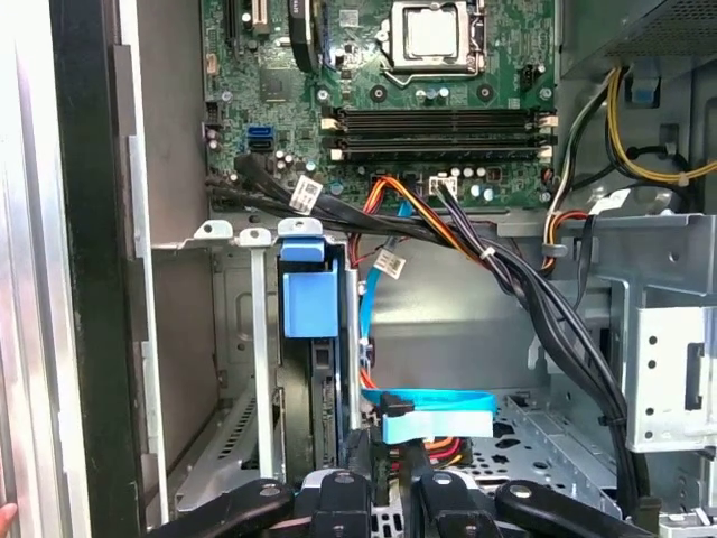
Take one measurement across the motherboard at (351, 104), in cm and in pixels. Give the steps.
Real size ≈ 24.1 cm
Opposite edges: (206, 104), (552, 104)
Size in pixels = 552 − 206 = 346 px
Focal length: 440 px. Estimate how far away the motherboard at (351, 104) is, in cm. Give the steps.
Depth = focal length × real size / size in pixels = 440 × 24.1 / 346 = 30.6 cm
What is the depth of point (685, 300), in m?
0.196
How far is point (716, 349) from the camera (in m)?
0.181
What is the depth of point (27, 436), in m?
0.340
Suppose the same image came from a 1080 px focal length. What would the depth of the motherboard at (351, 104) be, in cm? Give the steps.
Depth = focal length × real size / size in pixels = 1080 × 24.1 / 346 = 75.2 cm
